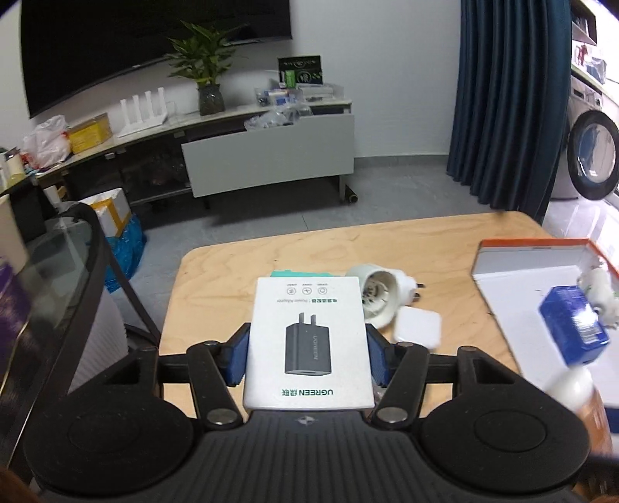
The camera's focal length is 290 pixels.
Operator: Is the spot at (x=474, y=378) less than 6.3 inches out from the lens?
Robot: yes
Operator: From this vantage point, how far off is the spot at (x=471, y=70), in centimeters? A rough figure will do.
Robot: 101 centimeters
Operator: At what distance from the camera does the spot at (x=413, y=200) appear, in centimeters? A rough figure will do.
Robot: 126 centimeters
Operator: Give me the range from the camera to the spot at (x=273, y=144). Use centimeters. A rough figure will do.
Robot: 93 centimeters
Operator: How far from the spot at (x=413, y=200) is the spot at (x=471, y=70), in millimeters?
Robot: 780 millimeters
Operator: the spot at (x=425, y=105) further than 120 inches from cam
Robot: no
